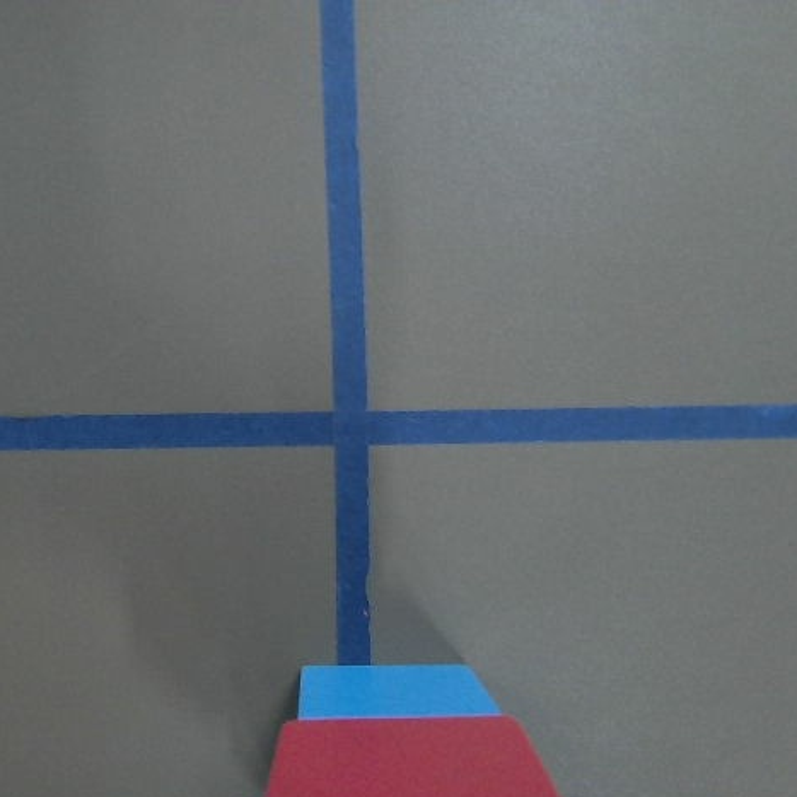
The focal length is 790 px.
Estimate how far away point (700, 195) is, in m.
0.24
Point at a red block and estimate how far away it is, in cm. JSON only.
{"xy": [405, 768], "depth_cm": 15.2}
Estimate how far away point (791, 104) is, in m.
0.24
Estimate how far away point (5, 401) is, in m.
0.23
